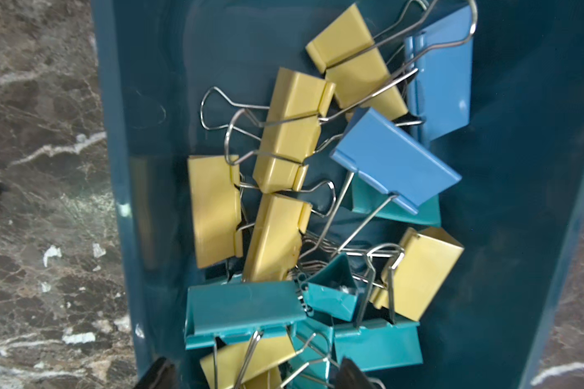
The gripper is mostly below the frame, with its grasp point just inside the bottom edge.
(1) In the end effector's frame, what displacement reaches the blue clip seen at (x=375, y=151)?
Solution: 56 mm right, 55 mm up and 64 mm forward
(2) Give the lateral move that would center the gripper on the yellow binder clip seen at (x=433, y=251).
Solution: 91 mm right
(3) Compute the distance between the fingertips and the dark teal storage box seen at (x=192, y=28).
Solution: 138 mm
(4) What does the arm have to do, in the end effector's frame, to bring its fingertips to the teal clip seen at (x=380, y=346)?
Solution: 74 mm right, 50 mm down and 51 mm forward
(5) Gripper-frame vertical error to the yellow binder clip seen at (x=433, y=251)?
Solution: 9 mm up
